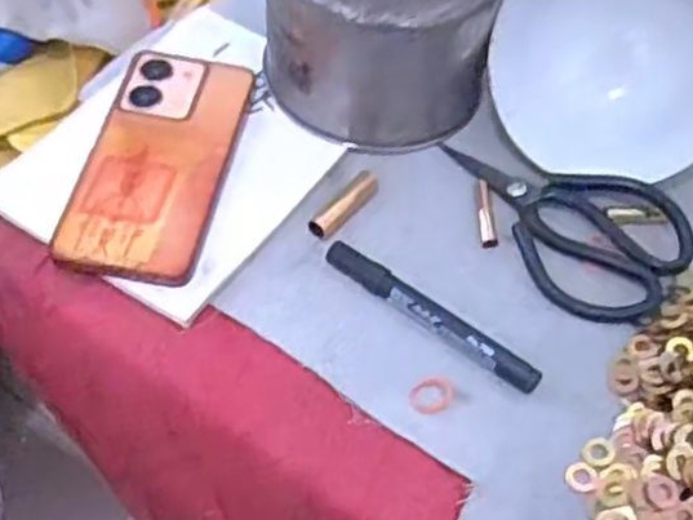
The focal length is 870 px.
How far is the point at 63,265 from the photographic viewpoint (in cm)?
48.2

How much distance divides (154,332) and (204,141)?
0.12m

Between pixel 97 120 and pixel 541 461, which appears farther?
pixel 97 120

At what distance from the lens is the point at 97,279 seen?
47.9 centimetres

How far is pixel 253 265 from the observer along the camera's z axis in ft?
1.60

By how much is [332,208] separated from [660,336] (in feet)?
0.65

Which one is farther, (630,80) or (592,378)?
(630,80)

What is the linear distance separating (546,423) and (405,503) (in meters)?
0.09

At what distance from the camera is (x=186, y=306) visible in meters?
0.47

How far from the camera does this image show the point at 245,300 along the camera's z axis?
0.47 meters

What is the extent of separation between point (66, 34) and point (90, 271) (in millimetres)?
284

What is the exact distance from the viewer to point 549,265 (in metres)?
0.50

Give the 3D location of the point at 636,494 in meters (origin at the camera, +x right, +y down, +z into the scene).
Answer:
(0.142, 0.115, 0.406)

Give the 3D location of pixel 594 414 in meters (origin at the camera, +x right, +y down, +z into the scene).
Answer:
(0.130, 0.082, 0.442)

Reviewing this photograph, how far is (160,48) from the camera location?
1.890 feet

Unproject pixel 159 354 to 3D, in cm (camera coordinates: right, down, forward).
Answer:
(-9.8, 5.1, 46.3)

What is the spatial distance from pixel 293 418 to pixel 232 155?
0.17 m

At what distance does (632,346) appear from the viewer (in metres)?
0.46

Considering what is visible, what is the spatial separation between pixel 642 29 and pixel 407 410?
10.27 inches

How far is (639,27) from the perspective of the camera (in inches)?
20.09
